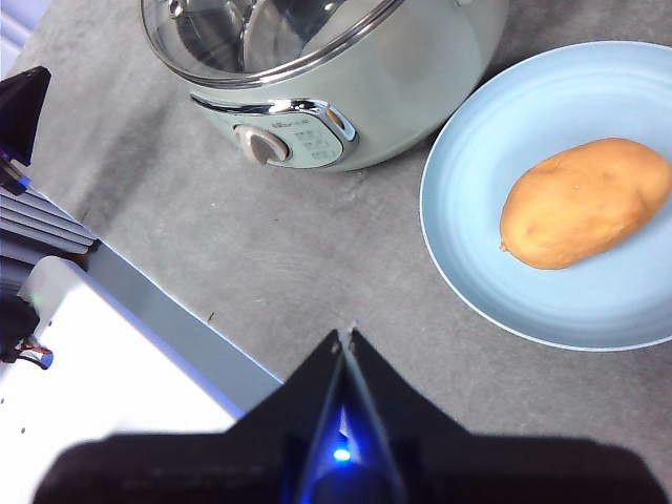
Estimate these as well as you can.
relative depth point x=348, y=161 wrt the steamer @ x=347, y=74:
0.073m
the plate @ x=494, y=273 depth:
0.317m
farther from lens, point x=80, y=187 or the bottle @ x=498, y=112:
bottle not found
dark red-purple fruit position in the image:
not in the image
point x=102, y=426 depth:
0.426m
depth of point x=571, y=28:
0.349m
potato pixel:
x=585, y=203
